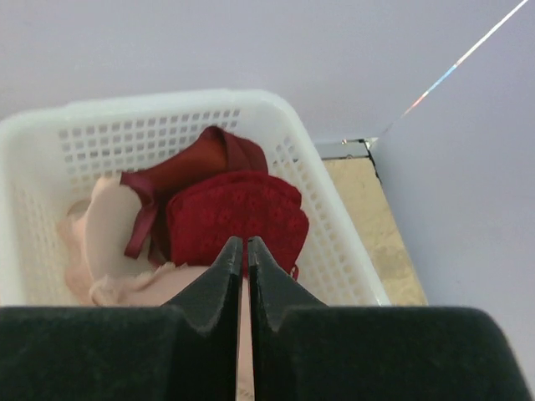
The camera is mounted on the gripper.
Question for the scene: gripper goes 8.5 inches ahead in its facing direction — is the white basket at pixel [53, 148] still beyond it?
[a] No [b] Yes

[a] No

Question for the scene: gripper goes 2 inches ahead in its facing direction — is the red garment at pixel [242, 204] still beyond it?
[a] Yes [b] No

[a] Yes

Which side would I find the white basket at pixel [53, 148] on relative to my fingers, left or right?
[a] right [b] left

[b] left

